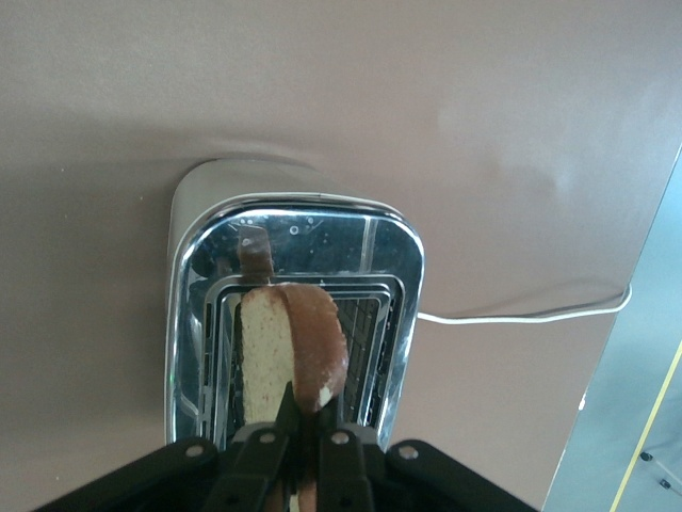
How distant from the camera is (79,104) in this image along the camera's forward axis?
315 mm

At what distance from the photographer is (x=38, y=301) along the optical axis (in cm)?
34.9

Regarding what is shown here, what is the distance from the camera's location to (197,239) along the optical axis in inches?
8.18

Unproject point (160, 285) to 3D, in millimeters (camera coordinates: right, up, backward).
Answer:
(-171, -26, -384)

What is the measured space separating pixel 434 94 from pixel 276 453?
0.40 meters

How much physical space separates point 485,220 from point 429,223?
0.08 meters

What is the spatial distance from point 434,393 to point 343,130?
1.235 ft

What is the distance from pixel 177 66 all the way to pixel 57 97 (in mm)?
92

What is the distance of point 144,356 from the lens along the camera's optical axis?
0.40 m

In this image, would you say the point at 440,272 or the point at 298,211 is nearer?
the point at 298,211

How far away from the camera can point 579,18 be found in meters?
0.46

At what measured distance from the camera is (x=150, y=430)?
1.404 feet

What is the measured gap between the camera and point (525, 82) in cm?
46.0

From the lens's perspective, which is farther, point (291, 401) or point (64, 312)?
point (64, 312)

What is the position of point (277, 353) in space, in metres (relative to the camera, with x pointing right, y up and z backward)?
(-0.025, -0.036, -0.155)

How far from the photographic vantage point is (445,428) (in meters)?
0.60

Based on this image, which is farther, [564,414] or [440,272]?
[564,414]

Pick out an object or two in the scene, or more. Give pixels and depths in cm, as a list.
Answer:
- bread (293,347): 14.2 cm
